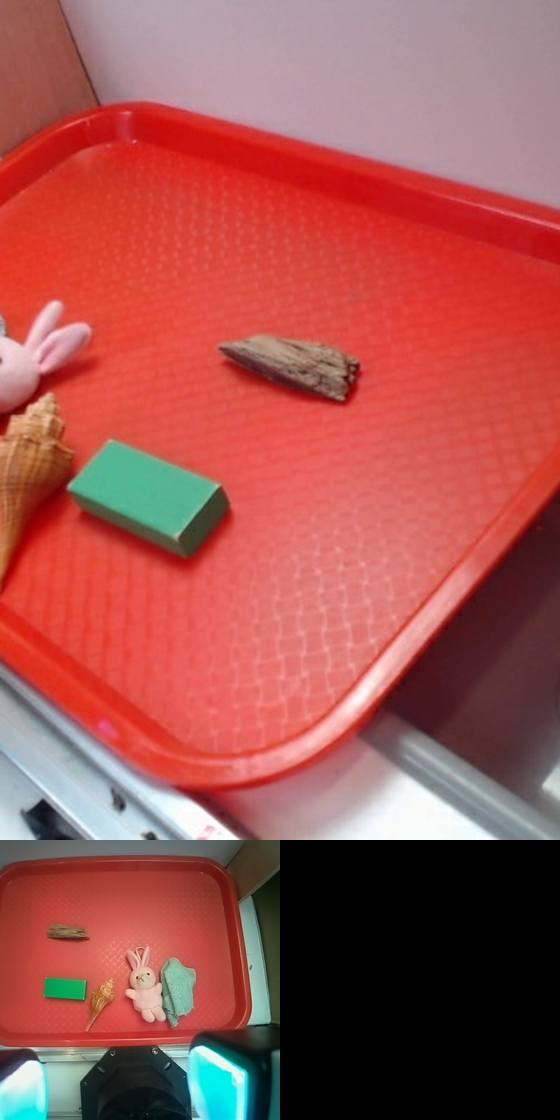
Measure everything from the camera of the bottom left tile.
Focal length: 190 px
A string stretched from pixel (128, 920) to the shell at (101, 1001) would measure 13.6 centimetres.
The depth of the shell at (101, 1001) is 25.6 centimetres.
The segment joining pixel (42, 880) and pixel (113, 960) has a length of 17.9 centimetres.
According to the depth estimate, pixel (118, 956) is 29.4 centimetres from the camera.
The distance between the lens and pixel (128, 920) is 30.4 centimetres.
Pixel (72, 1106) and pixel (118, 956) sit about 23.2 centimetres from each other.
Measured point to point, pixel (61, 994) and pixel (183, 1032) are 18.7 centimetres apart.
